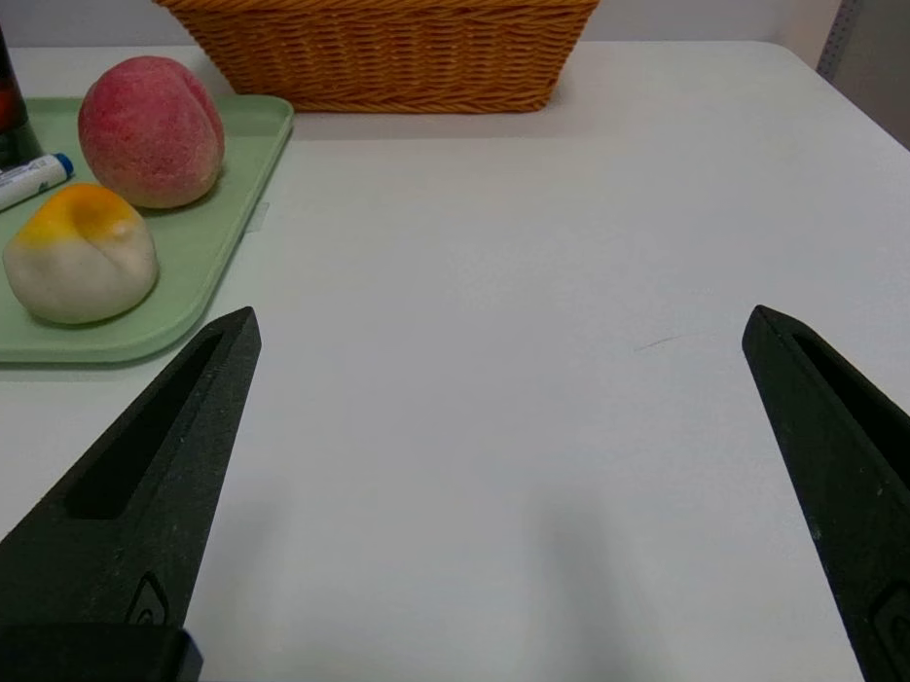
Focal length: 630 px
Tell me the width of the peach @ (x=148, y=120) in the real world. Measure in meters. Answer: 0.07 meters
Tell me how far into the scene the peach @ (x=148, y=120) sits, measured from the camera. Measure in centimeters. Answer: 31 centimeters
